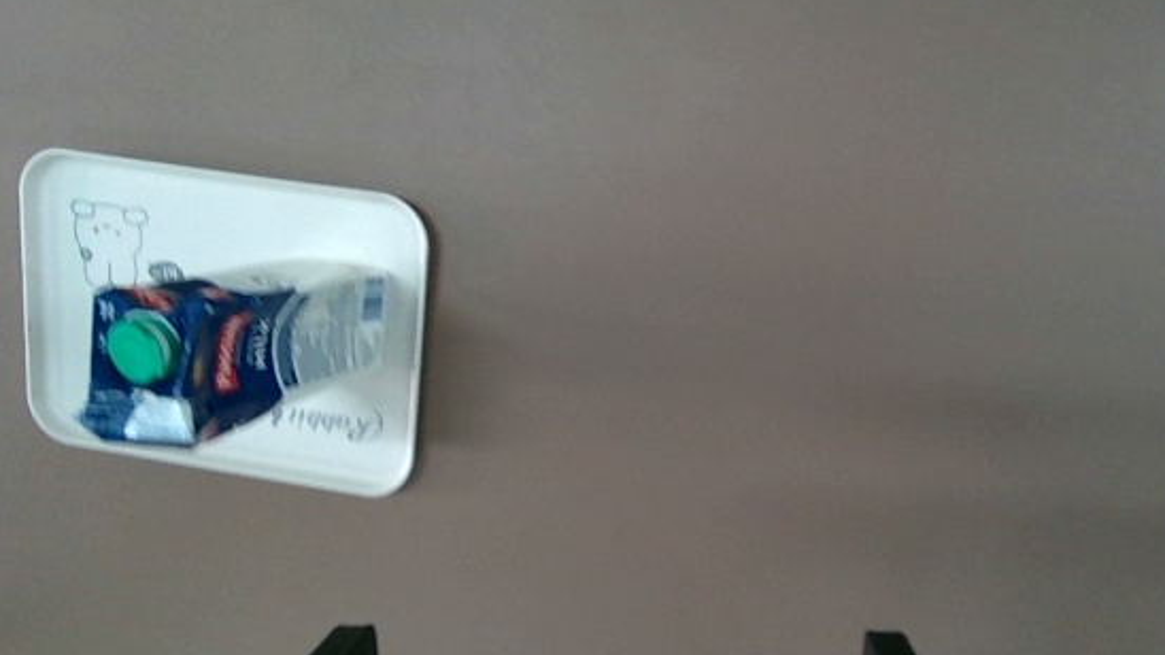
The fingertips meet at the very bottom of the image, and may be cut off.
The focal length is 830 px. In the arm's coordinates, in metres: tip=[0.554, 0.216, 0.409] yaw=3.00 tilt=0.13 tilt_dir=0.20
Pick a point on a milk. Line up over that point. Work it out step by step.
Milk: at (213, 360)
Where the gripper would land: (735, 343)
Offset right in the image ≈ -0.262 m
Offset up in the image ≈ 0.016 m (measured parallel to the ground, though from here the point appears below the landing spot)
Image right, in the arm's axes = (cos(yaw), sin(yaw)) = (cos(3.00), sin(3.00)) = (-0.990, 0.141)
Image up, in the arm's axes = (-sin(yaw), cos(yaw)) = (-0.141, -0.990)
Move = offset right × image right + offset up × image up = -0.262 × (-0.990, 0.141) + 0.016 × (-0.141, -0.990) = (0.257, -0.053) m
Target = tip + move = (0.554, 0.216) + (0.257, -0.053) = (0.811, 0.163) m
Distance to move = √(0.257² + (-0.053)²) = 0.262 m
Lined up to begin with (within 0.02 m)? 0.262 ≥ 0.02, so no
